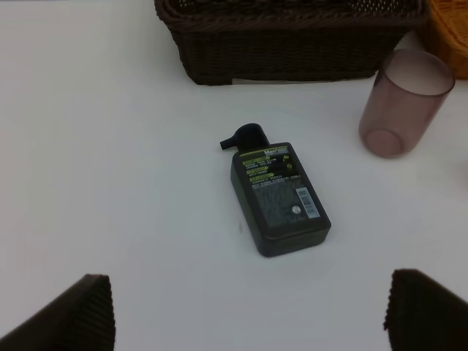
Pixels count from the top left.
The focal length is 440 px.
Would the dark green flask make it through a 39 mm-wide passage? (yes/no) No.
For a 140 mm opening, is the cup narrow enough? (yes/no) Yes.
Determine whether the dark green flask or the dark basket is closer to the camera. The dark green flask.
distance camera the cup
(Unit: millimetres) 412 mm.
In the real world, how long is the cup? (Unit: millimetres) 112 mm.
